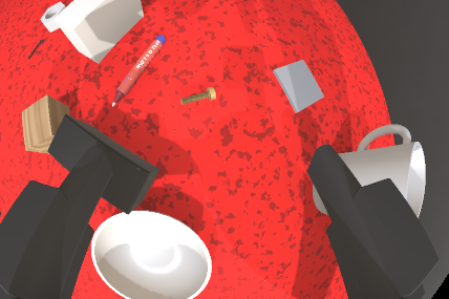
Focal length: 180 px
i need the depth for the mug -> Roughly 0.078 m.
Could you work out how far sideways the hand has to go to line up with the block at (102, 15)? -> Looks like 0.096 m left.
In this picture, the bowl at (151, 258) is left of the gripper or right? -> It's left for the bowl at (151, 258).
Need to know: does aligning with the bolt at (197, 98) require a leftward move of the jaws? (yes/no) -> Yes
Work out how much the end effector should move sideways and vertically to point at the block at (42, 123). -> That's 0.136 m left and 0.007 m up.
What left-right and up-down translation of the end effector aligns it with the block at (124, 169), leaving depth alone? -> About 0.051 m left and 0.014 m down.
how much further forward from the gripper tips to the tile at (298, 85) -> 0.117 m along the approach axis.
